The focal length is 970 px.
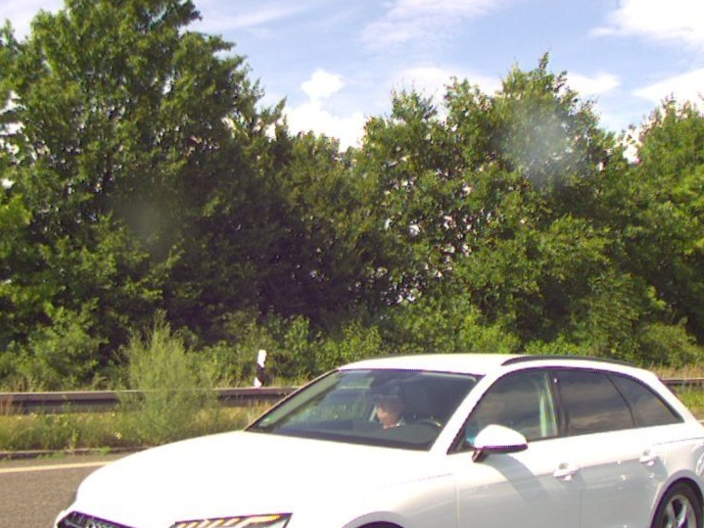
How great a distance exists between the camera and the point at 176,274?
18.8 m

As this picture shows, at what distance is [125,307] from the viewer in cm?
1779

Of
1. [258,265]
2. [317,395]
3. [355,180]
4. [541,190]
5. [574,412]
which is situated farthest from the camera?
[541,190]

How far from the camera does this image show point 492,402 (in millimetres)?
5236

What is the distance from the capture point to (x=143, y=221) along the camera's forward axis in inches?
719

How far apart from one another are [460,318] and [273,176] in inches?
242

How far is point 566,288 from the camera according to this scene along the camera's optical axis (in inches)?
1077

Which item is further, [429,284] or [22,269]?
[429,284]

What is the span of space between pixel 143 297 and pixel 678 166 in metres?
20.4

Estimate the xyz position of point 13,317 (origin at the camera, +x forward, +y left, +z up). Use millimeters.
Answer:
(18370, 6617, -995)

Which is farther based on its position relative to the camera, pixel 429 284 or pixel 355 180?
pixel 429 284

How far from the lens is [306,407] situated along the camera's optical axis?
6.07 meters

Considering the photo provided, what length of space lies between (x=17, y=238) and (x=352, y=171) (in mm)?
12035

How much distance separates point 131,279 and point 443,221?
1812 cm

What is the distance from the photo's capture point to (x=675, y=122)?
33585mm

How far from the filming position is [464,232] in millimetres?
29210

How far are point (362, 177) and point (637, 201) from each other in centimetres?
911

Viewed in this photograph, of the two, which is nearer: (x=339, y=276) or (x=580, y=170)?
(x=339, y=276)

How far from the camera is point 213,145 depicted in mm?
18919

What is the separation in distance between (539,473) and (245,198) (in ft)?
51.6

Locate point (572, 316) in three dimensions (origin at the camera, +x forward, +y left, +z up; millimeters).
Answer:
(27745, -6030, -1450)

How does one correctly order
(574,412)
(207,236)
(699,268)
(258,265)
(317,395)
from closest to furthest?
(574,412) < (317,395) < (207,236) < (258,265) < (699,268)

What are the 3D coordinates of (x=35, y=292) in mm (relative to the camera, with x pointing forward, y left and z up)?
(17065, 5703, -476)
